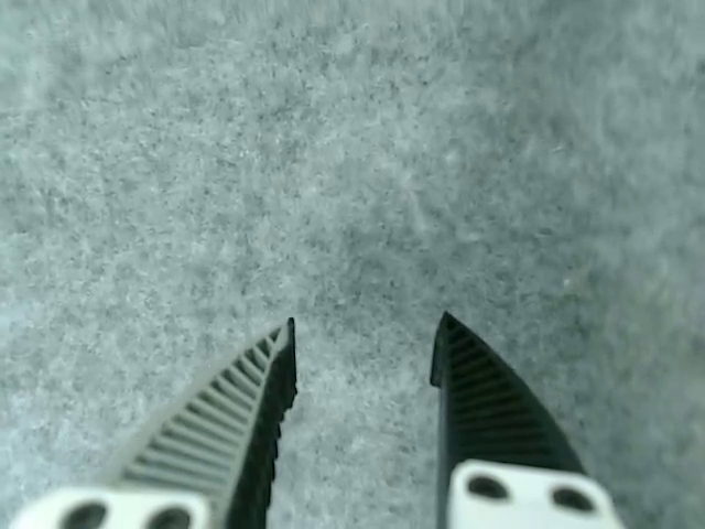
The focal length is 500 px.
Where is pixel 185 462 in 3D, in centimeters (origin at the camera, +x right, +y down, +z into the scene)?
(-2.7, 3.2, 8.2)

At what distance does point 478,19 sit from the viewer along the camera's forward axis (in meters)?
0.140

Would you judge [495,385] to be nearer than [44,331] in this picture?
Yes

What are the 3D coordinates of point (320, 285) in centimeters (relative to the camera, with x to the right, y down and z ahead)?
(-0.9, 0.5, 14.6)

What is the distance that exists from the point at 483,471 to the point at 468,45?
0.372 feet

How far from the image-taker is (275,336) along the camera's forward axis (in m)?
0.120

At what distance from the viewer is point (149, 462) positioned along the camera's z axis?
8.2 centimetres

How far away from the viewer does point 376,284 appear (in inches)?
5.70

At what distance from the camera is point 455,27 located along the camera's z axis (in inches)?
5.52

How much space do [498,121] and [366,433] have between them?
0.098m

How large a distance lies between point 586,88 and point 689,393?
0.092 m

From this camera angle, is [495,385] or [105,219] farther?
[105,219]

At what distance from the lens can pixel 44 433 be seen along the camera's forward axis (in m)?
0.152

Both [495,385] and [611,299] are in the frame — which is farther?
[611,299]

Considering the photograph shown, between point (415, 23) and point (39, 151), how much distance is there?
116mm

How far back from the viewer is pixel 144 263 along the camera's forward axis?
148mm

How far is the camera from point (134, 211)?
0.147 metres

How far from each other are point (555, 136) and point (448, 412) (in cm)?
8.7

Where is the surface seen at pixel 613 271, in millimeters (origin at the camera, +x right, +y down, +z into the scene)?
(74, 1, 142)

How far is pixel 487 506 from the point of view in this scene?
0.072 metres

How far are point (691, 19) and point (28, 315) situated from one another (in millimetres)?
209
